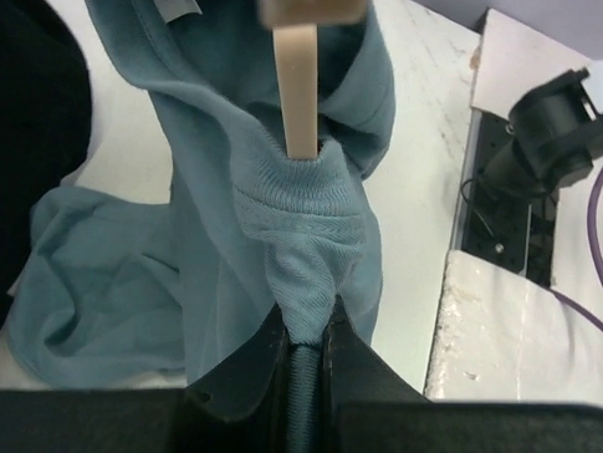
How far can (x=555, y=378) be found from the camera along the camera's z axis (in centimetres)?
45.1

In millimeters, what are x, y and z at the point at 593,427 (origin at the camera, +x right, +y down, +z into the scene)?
(20, 14, 31)

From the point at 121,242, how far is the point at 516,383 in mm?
373

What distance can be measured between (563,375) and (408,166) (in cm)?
26.7

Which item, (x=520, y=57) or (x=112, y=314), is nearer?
(x=112, y=314)

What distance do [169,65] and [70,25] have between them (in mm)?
407

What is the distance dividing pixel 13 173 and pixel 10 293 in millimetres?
86

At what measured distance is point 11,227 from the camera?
1.183ft

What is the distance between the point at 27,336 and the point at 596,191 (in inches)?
22.06

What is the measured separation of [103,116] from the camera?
1.515 ft

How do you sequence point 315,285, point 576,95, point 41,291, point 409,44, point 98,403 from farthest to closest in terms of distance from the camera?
point 409,44
point 576,95
point 41,291
point 315,285
point 98,403

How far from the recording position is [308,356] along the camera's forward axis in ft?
0.33

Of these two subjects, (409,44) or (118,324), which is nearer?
(118,324)

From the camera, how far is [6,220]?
355mm

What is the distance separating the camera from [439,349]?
0.44 meters

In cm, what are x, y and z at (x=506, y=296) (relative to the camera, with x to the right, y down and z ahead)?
(21.0, 7.2, 47.9)

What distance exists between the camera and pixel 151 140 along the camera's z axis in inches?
18.24

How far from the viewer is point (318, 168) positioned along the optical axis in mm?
122

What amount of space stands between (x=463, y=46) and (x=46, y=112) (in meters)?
0.51

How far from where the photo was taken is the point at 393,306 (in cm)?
44.8

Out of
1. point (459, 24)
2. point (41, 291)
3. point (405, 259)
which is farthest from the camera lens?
point (459, 24)

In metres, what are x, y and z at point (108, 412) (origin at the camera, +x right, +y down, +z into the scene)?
(-0.013, 0.013, 0.034)

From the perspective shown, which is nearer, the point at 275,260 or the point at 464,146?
the point at 275,260
